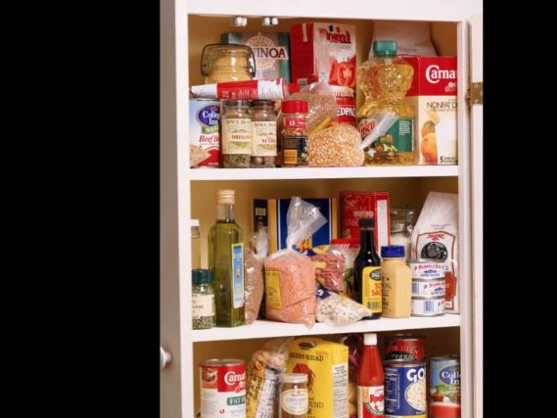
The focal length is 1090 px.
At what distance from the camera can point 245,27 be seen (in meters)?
3.12

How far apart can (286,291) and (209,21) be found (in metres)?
0.81

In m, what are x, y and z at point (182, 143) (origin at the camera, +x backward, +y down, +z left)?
(-2.74, -0.16, 0.24)

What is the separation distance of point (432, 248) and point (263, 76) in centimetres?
68

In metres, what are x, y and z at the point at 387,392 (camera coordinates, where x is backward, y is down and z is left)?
(-3.06, 0.51, -0.30)

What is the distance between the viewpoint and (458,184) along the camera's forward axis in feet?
9.94

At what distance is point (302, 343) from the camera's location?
2.99m

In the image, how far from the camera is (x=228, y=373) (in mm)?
2830

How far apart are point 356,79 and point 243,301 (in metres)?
0.75

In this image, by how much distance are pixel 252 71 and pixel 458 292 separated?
32.9 inches

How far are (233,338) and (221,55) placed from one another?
760 mm

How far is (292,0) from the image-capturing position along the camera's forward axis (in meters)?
2.85

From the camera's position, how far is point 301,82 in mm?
3099

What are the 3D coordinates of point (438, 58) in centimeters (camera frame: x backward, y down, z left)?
(-301, -42, -44)

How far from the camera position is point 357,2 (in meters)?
2.89

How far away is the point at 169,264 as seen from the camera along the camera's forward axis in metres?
2.84

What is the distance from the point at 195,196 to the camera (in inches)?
123

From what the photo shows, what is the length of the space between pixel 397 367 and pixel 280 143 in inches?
27.8
